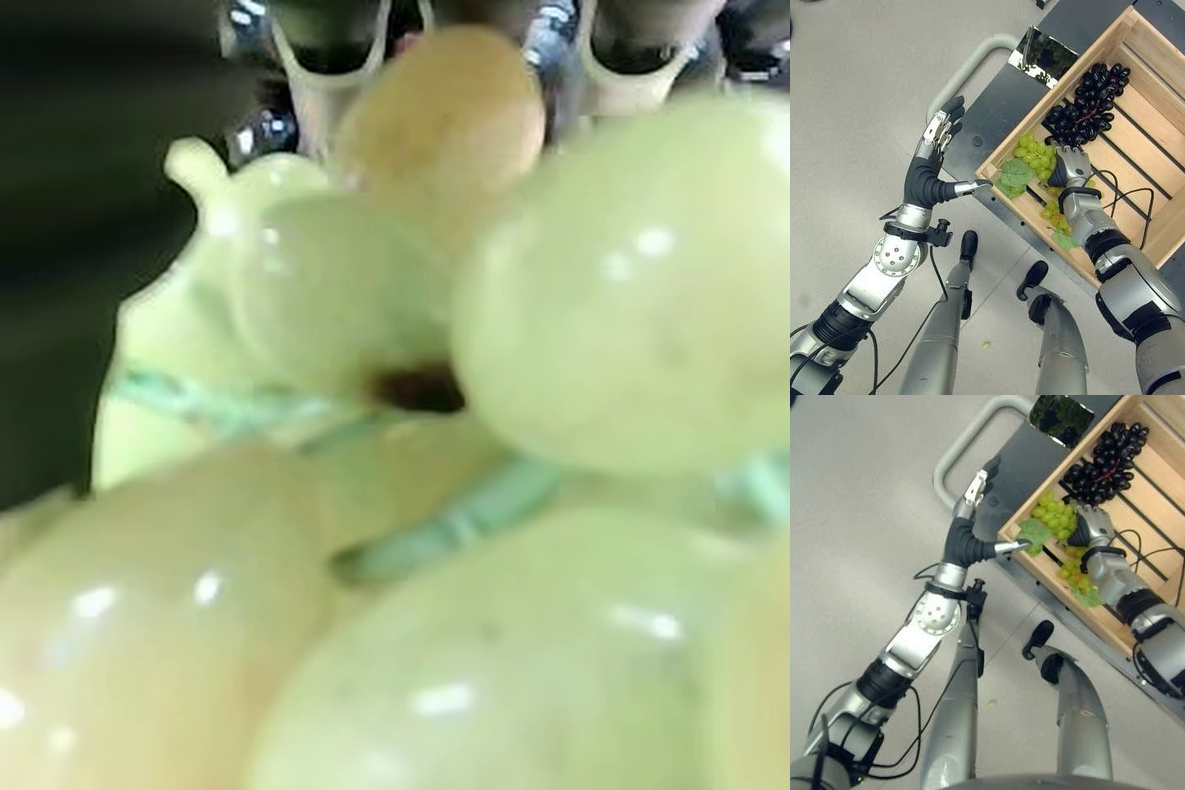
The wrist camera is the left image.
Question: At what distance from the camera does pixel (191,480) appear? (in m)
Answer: roughly 0.077 m

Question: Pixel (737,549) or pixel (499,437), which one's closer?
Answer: pixel (737,549)

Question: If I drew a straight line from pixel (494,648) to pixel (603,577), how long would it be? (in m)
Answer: roughly 0.015 m

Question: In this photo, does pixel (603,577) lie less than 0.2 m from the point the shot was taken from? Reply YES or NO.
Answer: YES

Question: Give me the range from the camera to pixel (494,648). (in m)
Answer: roughly 0.062 m

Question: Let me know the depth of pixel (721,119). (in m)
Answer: roughly 0.084 m

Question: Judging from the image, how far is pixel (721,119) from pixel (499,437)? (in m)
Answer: roughly 0.043 m

